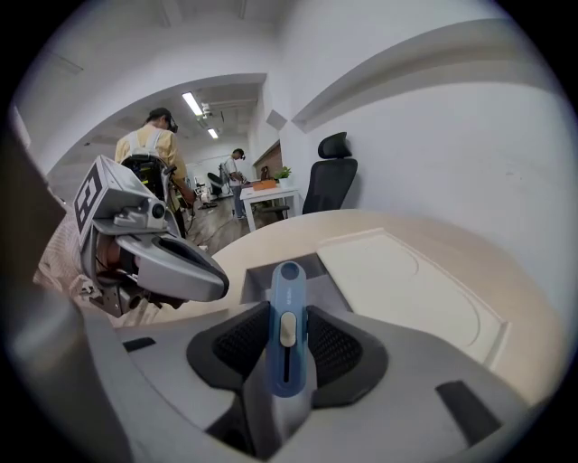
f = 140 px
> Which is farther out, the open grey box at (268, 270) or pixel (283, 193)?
pixel (283, 193)
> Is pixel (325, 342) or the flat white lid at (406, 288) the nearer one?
pixel (325, 342)
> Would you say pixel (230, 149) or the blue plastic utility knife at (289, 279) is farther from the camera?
pixel (230, 149)
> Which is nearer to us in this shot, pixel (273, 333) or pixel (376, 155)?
pixel (273, 333)
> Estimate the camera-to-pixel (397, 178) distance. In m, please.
0.568 metres
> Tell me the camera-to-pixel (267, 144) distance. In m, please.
2.650 metres
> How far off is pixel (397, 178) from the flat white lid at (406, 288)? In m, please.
0.715 metres
